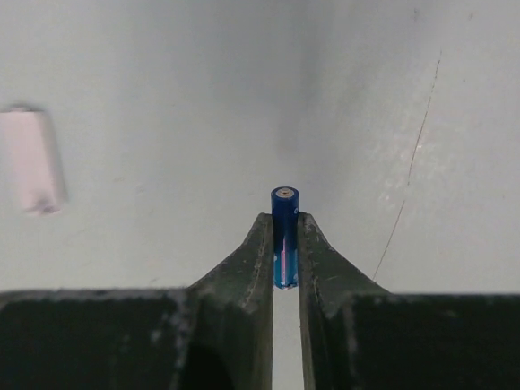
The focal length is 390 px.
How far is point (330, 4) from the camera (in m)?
0.177
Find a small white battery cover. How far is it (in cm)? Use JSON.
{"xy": [22, 123], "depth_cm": 21.3}
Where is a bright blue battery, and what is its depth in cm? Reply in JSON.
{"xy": [283, 195], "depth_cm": 13.7}
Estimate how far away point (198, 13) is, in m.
0.185
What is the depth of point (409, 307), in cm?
3.3
